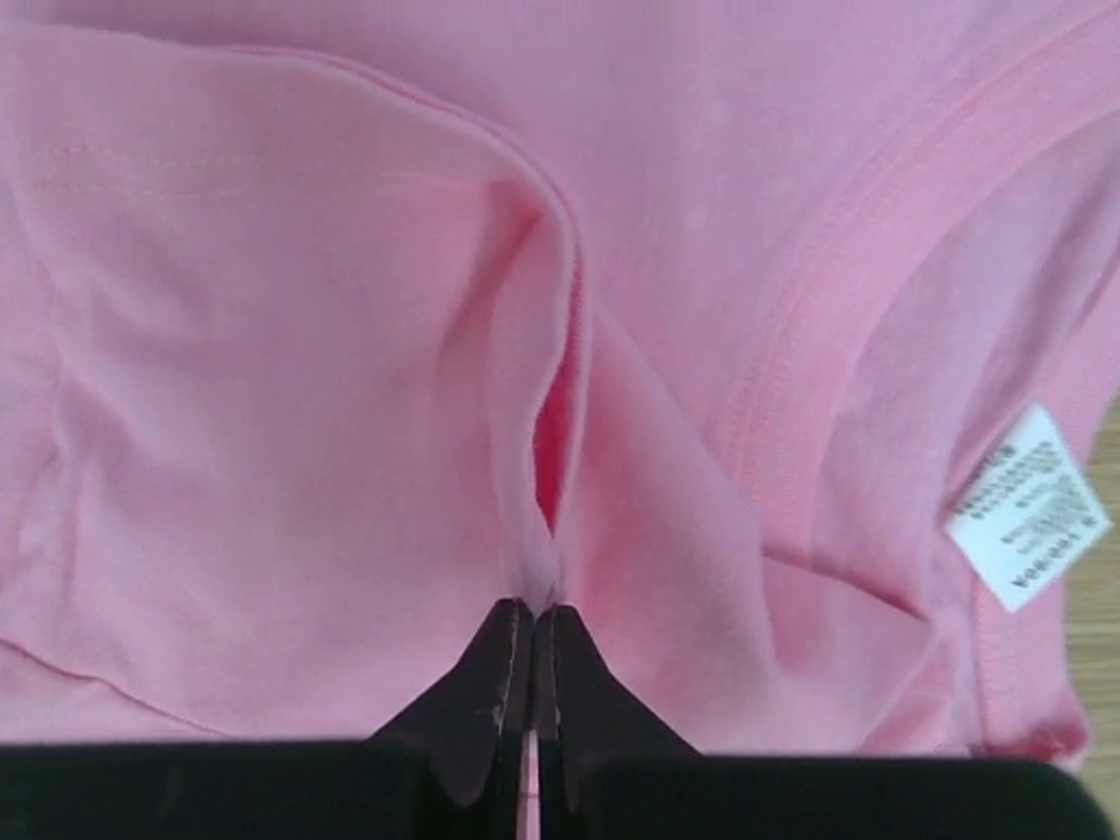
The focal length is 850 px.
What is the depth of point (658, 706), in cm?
17.0
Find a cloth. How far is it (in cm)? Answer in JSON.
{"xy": [294, 331], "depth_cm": 14.8}
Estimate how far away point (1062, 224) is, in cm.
16.9
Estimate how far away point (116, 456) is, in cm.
14.9
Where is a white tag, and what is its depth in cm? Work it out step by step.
Position in the image: (1032, 515)
Edge pixels: (966, 556), (1077, 466)
Span in the image = √((1077 - 966)² + (556 - 466)²) = 143 px
True span ≈ 3.1 cm
Distance = focal length × true span / span in the image = 850 × 3.1 / 143 = 18.4 cm
